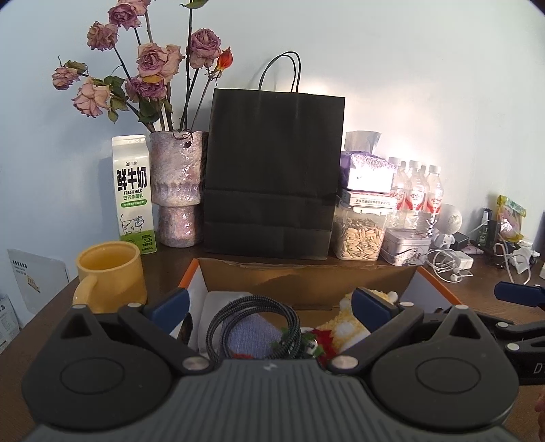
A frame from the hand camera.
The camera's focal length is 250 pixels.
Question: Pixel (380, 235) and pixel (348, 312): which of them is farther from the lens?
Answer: pixel (380, 235)

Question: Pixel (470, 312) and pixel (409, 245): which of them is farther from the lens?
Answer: pixel (409, 245)

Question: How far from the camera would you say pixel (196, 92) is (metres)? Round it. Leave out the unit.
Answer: 0.50

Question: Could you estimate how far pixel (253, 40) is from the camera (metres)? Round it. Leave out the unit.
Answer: 0.47

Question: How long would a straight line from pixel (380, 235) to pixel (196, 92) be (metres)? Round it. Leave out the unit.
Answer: 0.51

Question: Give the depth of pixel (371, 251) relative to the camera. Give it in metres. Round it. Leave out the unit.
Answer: 0.51

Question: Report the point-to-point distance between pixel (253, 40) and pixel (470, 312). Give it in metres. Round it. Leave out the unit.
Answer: 0.62

